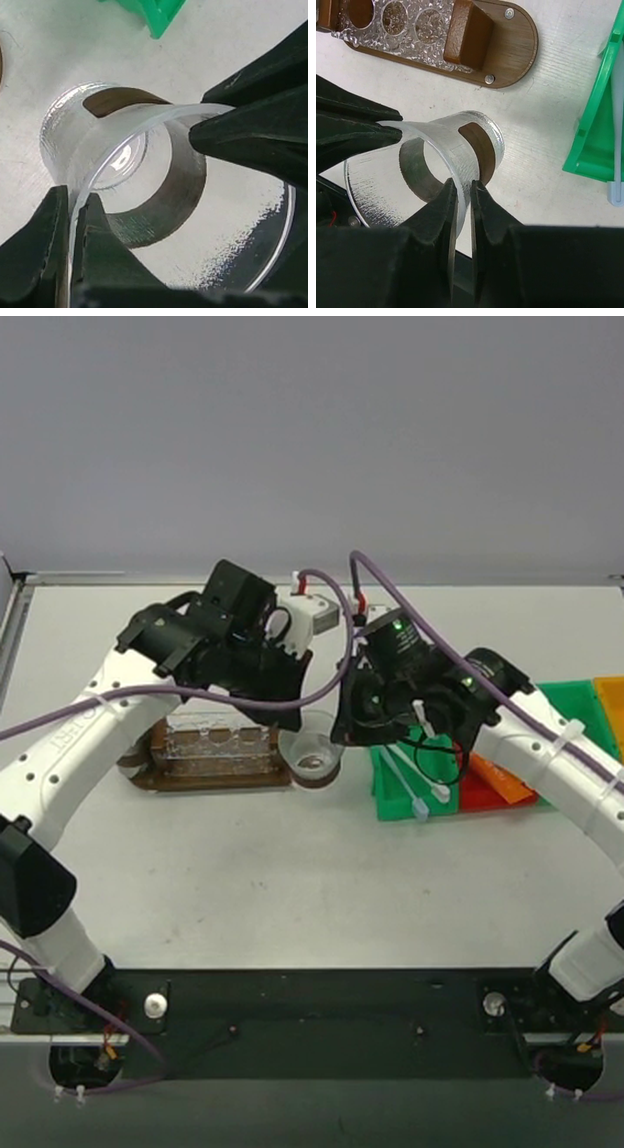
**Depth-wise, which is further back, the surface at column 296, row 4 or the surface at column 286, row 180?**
The surface at column 296, row 4

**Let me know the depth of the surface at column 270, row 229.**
16.9 cm

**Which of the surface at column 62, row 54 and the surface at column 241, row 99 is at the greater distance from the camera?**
The surface at column 62, row 54

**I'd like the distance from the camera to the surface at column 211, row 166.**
19.3 cm

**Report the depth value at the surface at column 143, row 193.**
21.3 cm

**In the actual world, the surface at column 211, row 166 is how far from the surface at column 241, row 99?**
5.6 cm

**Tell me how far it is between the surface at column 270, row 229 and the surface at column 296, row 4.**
31.1 cm

